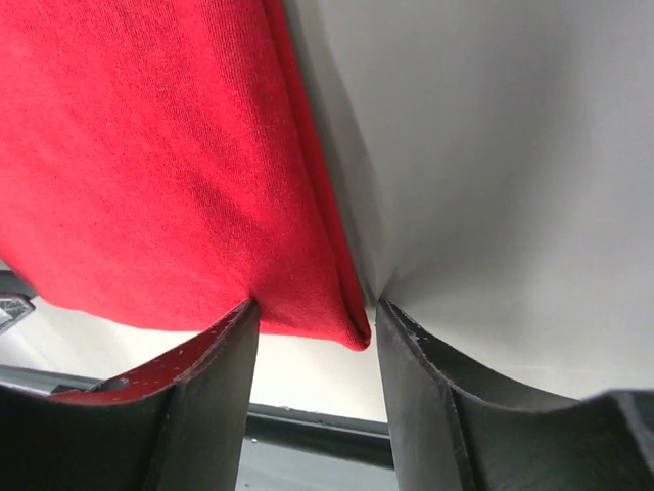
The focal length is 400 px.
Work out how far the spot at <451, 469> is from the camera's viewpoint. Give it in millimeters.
Roughly 64 millimeters.
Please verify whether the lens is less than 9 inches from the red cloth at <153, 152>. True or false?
True.
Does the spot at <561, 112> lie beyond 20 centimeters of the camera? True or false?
False.
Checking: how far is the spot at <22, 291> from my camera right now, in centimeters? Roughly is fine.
Roughly 26 centimeters.
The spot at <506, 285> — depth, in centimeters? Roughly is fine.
Roughly 12 centimeters.
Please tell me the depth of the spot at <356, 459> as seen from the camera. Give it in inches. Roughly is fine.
Roughly 9 inches.
